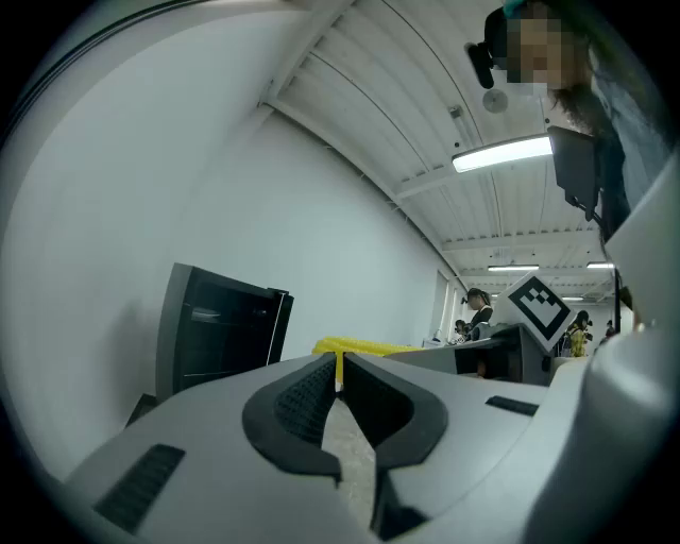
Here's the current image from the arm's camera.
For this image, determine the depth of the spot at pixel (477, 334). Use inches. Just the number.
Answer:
5.9
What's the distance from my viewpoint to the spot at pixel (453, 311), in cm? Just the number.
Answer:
376.4
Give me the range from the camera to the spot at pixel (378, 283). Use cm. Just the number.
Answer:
199.6
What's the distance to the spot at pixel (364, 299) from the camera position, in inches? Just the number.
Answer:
72.4
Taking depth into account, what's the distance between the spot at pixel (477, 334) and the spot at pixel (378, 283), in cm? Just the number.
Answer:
187.6
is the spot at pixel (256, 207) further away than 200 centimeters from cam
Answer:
Nope
